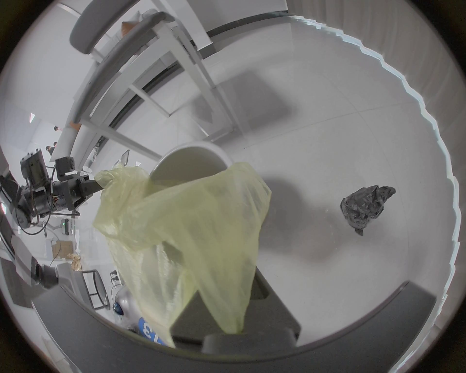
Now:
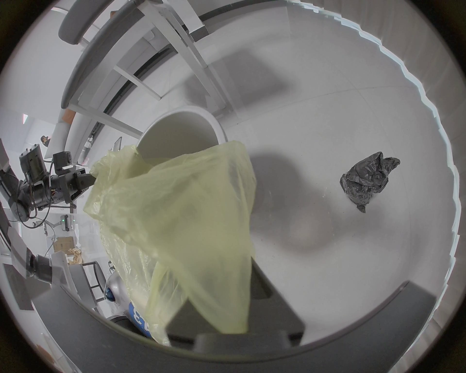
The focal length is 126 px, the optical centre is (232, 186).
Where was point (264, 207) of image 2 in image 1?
[269, 228]
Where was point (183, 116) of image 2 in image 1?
[199, 151]
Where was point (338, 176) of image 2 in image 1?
[338, 200]
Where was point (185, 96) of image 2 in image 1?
[194, 114]
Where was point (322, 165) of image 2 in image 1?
[324, 189]
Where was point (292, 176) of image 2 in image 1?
[295, 200]
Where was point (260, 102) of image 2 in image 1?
[266, 126]
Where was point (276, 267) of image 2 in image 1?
[279, 283]
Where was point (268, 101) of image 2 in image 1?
[273, 126]
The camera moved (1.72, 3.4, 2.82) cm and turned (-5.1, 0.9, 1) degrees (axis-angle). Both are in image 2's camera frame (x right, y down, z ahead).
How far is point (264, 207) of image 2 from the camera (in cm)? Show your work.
In image 1: (269, 228)
Lens distortion: small
Corrected for the turn = (269, 228) rotated by (5.1, -0.9, -1) degrees = (267, 215)
Shift in y = 215 − 207 = 8 px, too small to triangulate
Depth by eye ≈ 34.9 cm
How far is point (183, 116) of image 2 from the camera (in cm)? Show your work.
In image 1: (199, 151)
Lens distortion: too large to triangulate
Depth by eye ≈ 18.4 cm
